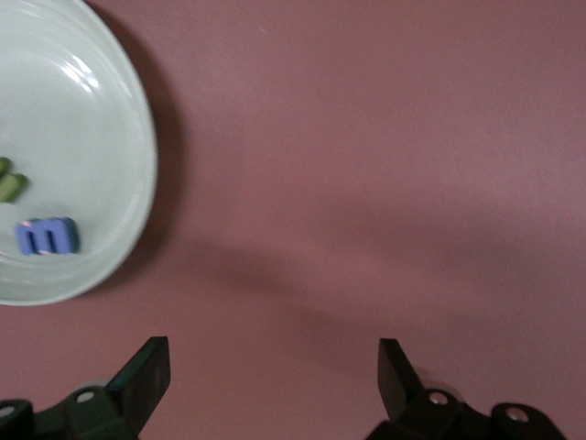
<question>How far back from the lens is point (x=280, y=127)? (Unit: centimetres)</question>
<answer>21.6 centimetres from the camera.</answer>
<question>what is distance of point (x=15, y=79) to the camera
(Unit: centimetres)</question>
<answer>Its depth is about 21.7 centimetres.</answer>
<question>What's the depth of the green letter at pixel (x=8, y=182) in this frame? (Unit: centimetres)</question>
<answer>It's 22.3 centimetres away.</answer>
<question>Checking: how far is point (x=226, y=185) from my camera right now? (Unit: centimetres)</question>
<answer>Depth: 22.5 centimetres.</answer>
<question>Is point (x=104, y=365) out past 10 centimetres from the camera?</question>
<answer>yes</answer>
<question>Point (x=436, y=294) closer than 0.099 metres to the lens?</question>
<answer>no</answer>
